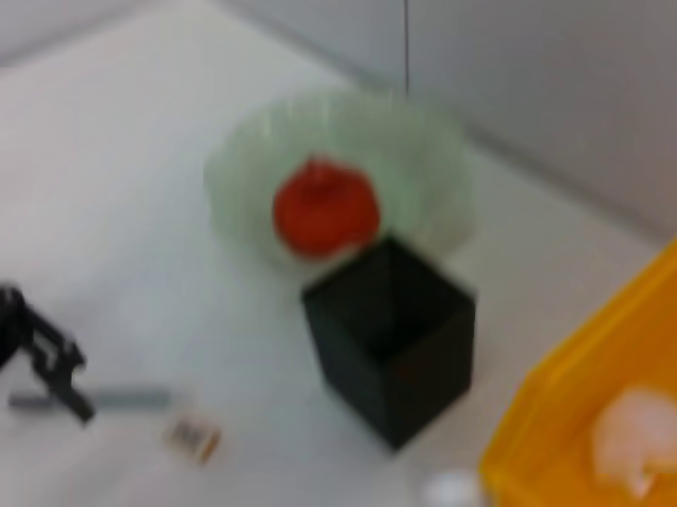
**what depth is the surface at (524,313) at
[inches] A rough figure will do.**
approximately 18in

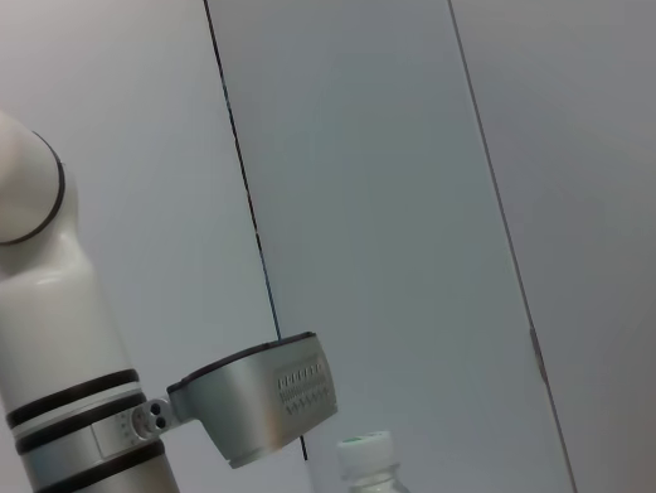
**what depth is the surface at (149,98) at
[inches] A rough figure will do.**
approximately 39in

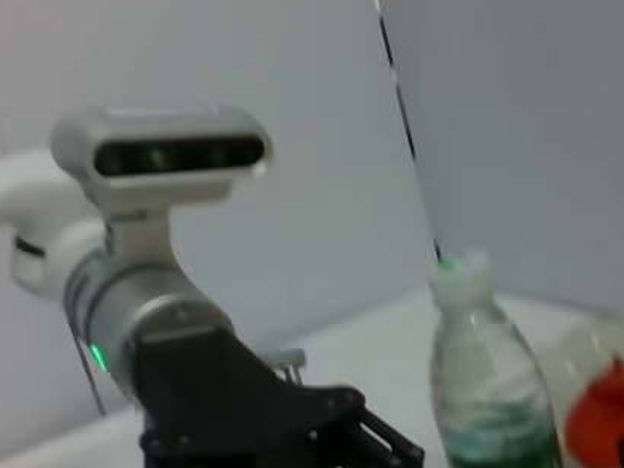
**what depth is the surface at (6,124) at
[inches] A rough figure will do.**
approximately 35in

